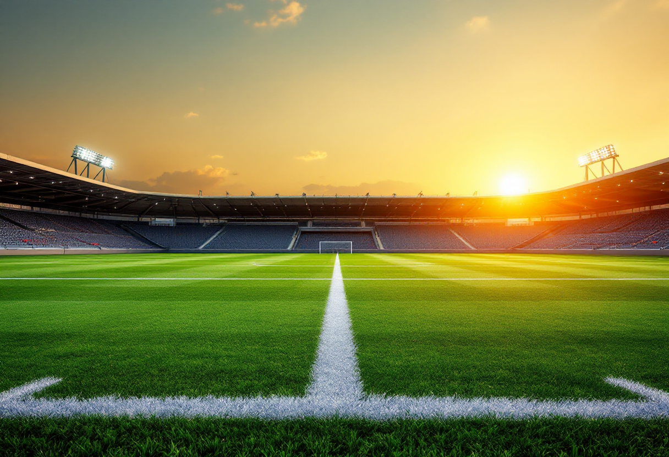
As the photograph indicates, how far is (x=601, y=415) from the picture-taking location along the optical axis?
156cm

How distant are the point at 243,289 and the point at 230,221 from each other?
4509cm

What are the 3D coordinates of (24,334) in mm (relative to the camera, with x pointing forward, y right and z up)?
(2998, -3095, -1057)

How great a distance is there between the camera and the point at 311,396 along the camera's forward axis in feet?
5.81

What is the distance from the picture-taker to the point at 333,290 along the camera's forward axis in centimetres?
614

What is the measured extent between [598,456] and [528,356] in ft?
3.92

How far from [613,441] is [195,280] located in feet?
25.9

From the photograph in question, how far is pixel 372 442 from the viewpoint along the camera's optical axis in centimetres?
133

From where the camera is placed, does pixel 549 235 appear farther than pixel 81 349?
Yes

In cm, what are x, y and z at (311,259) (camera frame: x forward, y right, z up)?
(2028, -158, -210)

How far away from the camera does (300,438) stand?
4.53ft

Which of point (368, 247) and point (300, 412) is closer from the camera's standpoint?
point (300, 412)

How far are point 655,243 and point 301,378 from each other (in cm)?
3880

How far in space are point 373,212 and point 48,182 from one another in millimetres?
36988

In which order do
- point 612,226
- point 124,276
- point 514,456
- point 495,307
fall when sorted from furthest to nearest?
point 612,226 → point 124,276 → point 495,307 → point 514,456

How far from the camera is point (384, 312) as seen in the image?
4078 millimetres

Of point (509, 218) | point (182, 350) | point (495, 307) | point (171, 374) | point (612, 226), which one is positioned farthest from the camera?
point (509, 218)

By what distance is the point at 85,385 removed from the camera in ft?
6.18

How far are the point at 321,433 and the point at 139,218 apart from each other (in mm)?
53612

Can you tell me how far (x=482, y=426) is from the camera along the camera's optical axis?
1.47 metres

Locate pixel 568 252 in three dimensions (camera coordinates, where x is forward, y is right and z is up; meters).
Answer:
(29.86, 23.22, -2.38)

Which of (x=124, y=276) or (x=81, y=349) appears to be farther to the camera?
(x=124, y=276)

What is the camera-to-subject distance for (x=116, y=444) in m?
1.35
